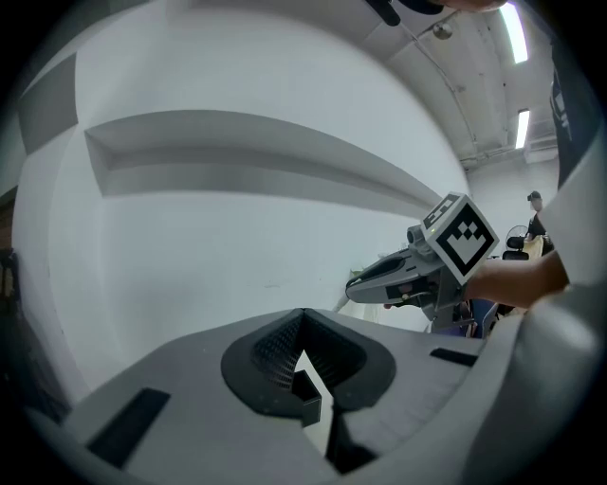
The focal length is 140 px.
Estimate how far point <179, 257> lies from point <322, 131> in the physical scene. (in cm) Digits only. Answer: 52.5
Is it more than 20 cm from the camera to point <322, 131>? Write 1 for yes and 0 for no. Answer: 1
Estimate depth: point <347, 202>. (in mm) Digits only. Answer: 567
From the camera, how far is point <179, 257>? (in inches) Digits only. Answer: 12.9
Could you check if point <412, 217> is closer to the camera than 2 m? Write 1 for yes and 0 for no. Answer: 1
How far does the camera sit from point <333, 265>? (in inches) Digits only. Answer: 20.7
